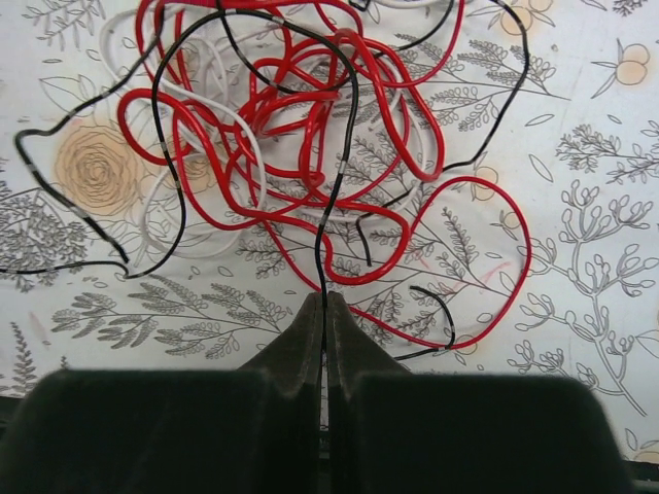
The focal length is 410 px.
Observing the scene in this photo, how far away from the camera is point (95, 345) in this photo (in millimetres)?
182

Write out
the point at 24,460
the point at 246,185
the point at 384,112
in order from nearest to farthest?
1. the point at 24,460
2. the point at 384,112
3. the point at 246,185

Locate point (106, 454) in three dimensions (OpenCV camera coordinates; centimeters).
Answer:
(-1.6, 1.5, 2.9)

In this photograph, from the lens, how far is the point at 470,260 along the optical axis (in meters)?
0.17

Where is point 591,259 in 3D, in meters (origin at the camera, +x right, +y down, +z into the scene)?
(0.106, 0.003, 0.162)

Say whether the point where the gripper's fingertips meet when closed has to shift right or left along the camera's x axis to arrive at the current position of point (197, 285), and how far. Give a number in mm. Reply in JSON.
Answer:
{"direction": "left", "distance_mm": 56}

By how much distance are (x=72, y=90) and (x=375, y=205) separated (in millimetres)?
136

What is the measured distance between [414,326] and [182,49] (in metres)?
0.15

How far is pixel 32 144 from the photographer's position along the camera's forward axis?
0.17m

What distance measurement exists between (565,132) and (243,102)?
5.05 inches

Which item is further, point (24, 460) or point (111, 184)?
point (111, 184)

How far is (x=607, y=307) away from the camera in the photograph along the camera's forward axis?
0.16 meters

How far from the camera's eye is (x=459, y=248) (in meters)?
0.17

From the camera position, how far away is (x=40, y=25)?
0.17 m

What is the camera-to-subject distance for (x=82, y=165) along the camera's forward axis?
6.77 inches

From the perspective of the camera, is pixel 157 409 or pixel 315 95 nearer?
pixel 157 409

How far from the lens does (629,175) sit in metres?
0.16

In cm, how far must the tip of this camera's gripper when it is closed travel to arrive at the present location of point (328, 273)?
2.1

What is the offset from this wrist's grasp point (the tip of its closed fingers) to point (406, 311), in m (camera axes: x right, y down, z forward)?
(0.033, 0.006, 0.021)

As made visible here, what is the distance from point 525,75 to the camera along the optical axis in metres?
0.15

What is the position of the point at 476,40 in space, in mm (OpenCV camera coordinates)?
(56, -81, 155)

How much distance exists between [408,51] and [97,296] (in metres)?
0.17

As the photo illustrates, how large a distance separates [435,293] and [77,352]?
0.532 ft

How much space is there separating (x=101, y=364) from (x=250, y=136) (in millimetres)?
125

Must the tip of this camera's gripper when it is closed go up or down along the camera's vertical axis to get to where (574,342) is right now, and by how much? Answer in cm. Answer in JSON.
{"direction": "down", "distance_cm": 1.9}

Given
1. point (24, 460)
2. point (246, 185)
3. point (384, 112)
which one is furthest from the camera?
point (246, 185)
